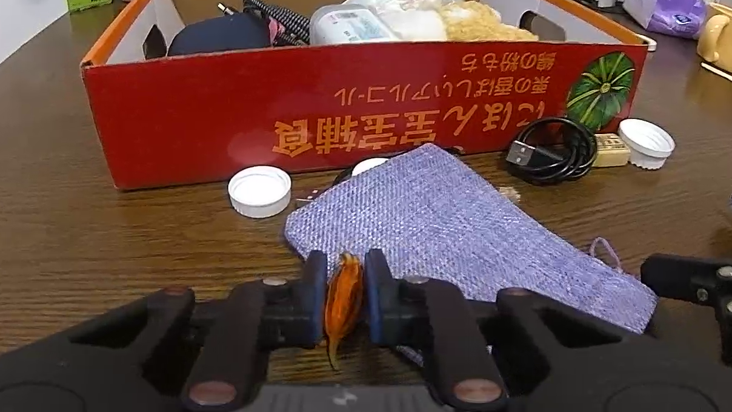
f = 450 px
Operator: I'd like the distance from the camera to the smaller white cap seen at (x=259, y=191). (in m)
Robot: The smaller white cap seen at (x=259, y=191) sits about 0.211 meters away.
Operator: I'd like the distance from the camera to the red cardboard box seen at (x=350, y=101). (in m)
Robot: The red cardboard box seen at (x=350, y=101) sits about 0.217 meters away.
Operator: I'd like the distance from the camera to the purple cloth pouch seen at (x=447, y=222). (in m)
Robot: The purple cloth pouch seen at (x=447, y=222) sits about 0.197 meters away.
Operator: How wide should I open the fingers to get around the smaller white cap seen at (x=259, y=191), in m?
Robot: I'd say 0.030 meters.
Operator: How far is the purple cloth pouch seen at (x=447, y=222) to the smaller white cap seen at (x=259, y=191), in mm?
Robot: About 88 millimeters, straight-line.
